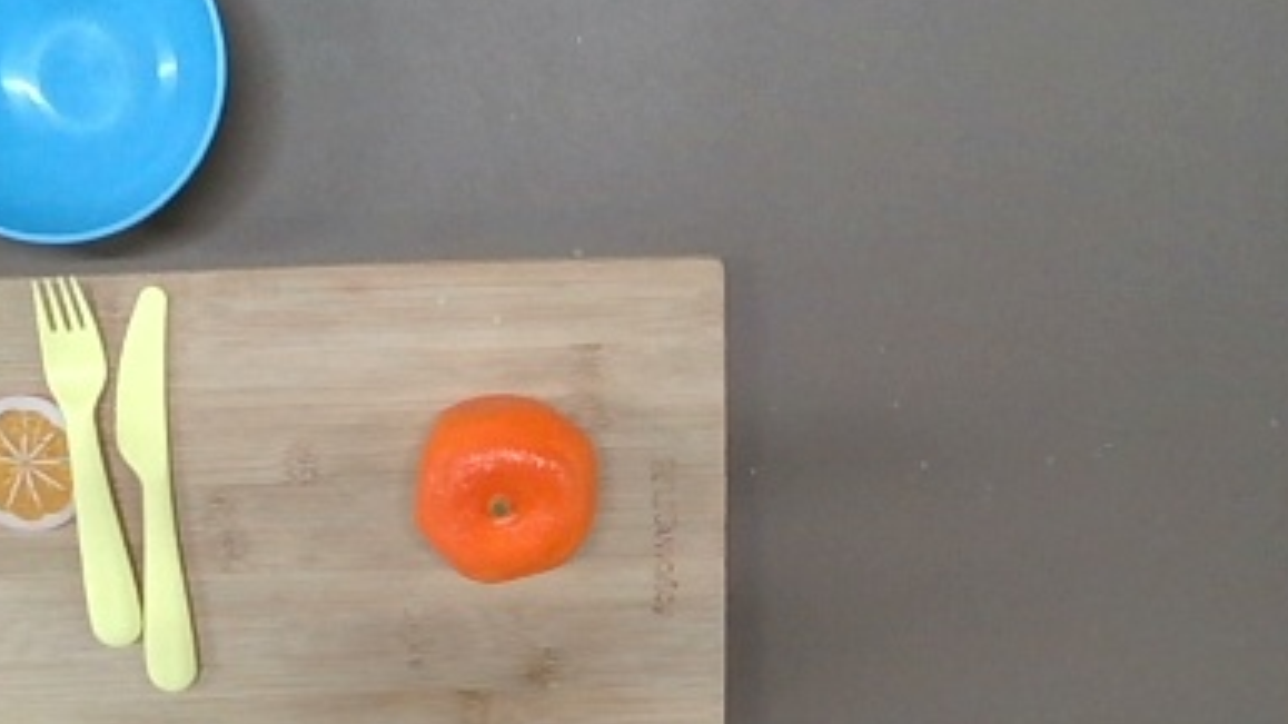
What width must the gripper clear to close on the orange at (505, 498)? Around 6.8 cm, I'd say.
